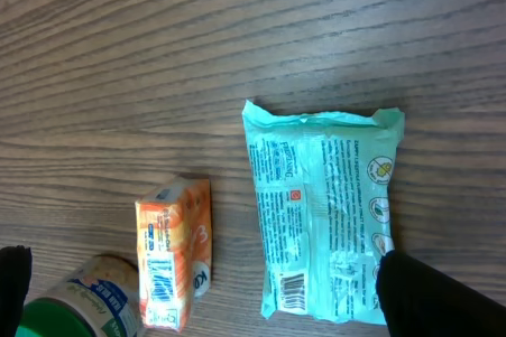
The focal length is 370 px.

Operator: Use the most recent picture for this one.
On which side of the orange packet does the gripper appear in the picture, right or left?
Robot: right
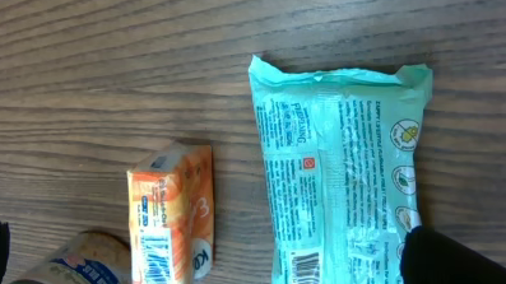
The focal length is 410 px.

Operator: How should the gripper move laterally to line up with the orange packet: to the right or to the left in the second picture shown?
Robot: left
